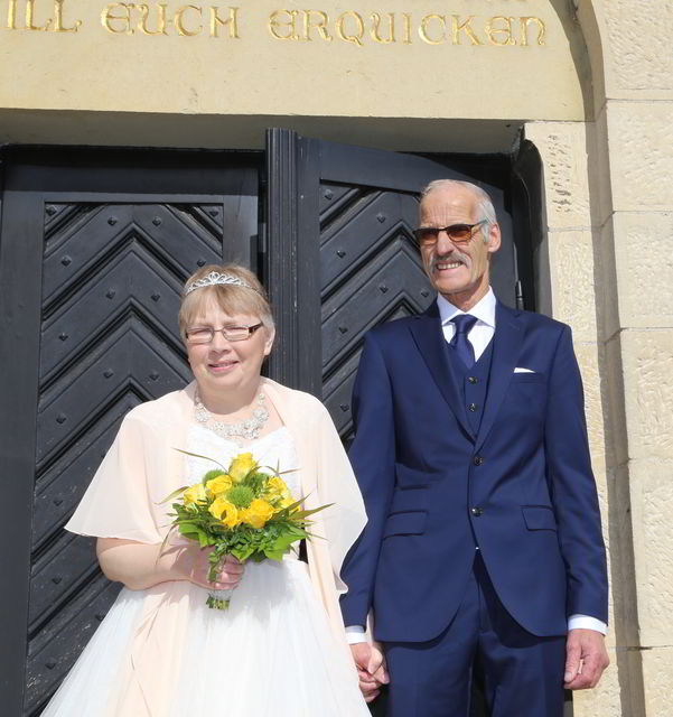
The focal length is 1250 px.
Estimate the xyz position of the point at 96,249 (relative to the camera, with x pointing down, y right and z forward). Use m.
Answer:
(-0.47, -1.03, 5.41)

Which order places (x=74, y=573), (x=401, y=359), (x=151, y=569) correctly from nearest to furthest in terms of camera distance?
(x=151, y=569) → (x=401, y=359) → (x=74, y=573)

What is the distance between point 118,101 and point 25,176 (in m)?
0.57

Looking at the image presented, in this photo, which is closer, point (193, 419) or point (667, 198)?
point (193, 419)

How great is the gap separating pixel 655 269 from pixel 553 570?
1625 mm

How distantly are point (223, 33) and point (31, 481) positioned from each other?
6.76 feet

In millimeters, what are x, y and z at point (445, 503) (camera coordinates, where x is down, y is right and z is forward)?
(456, 341, 3939)

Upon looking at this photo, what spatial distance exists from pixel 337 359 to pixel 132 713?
224 centimetres

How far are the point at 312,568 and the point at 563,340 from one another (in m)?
1.17

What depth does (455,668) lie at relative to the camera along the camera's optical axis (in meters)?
3.80

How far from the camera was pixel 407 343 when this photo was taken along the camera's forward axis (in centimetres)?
420

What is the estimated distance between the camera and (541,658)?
12.5 ft

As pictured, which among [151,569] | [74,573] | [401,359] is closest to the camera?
[151,569]

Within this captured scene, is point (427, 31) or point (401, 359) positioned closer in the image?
point (401, 359)

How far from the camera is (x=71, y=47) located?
532 centimetres

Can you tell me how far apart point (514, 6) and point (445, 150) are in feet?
2.29

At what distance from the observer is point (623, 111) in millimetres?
5191

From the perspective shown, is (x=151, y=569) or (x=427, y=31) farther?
(x=427, y=31)

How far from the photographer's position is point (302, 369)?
5.10 meters

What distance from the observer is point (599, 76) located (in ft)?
17.4

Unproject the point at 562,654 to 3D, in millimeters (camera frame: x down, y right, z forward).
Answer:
(909, 694, 3848)

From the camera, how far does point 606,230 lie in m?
5.16

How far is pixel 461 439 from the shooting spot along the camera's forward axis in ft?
13.1
